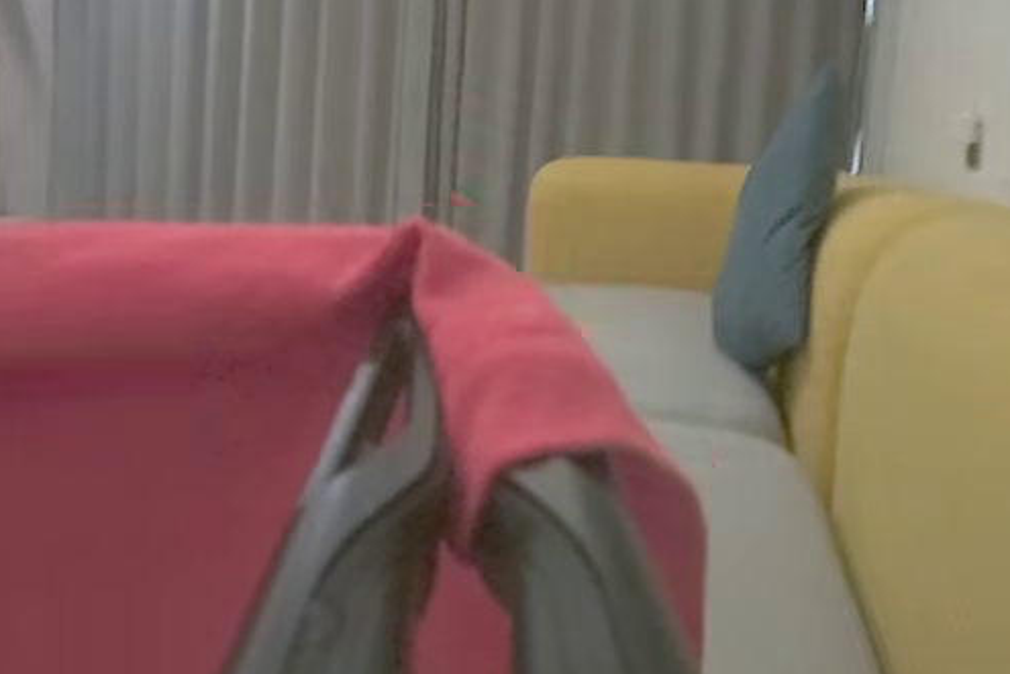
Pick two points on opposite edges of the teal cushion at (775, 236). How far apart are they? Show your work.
Real size ≈ 46.2 cm
Edge pixels: (750, 368), (803, 93)
Size in pixels = sqrt((803 - 750)^2 + (368 - 93)^2) = 280 px
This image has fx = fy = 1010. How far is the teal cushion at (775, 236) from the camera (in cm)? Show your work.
Depth = focal length * real size / size in pixels = 1010 * 46.2 / 280 = 166.7 cm
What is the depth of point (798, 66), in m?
3.339
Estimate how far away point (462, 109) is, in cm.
361.3
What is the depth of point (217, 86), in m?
3.816
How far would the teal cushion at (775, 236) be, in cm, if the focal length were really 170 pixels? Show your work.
Depth = focal length * real size / size in pixels = 170 * 46.2 / 280 = 28.1 cm
